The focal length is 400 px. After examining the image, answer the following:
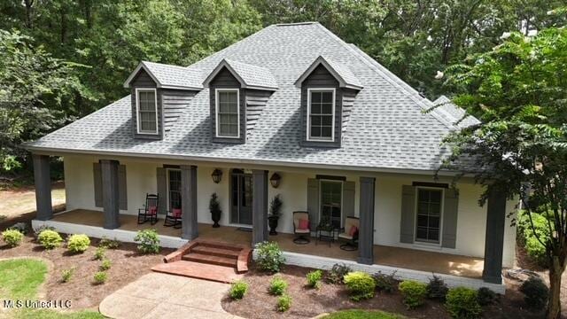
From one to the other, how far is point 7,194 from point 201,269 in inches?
643

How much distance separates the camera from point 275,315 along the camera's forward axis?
877cm

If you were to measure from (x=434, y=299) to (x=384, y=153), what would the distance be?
12.2 feet

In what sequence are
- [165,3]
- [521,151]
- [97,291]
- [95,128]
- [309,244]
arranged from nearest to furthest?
1. [521,151]
2. [97,291]
3. [309,244]
4. [95,128]
5. [165,3]

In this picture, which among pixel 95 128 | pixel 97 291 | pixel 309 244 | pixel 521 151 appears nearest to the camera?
pixel 521 151

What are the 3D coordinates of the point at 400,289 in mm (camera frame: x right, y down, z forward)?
(2716, 3026, 9375)

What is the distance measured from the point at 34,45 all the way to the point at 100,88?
438 cm

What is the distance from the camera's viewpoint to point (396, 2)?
28484mm

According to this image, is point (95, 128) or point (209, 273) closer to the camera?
point (209, 273)

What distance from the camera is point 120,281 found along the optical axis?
10.6 m

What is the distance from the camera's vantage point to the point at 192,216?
12711 millimetres

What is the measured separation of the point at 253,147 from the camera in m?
12.1

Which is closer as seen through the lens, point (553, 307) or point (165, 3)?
point (553, 307)

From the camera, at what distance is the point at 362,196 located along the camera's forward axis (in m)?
10.6

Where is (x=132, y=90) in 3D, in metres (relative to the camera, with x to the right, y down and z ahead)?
(-5.12, -2.33, 13.62)

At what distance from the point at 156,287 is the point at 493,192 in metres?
8.55

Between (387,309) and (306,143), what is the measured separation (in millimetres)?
4938

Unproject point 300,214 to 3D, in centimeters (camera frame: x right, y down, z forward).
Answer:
(55, 176, 1278)

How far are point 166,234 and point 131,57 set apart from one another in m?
14.5

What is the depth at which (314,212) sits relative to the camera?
1305cm

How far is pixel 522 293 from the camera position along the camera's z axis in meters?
9.75

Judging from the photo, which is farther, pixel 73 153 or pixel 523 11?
pixel 523 11

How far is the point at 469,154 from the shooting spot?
909 cm
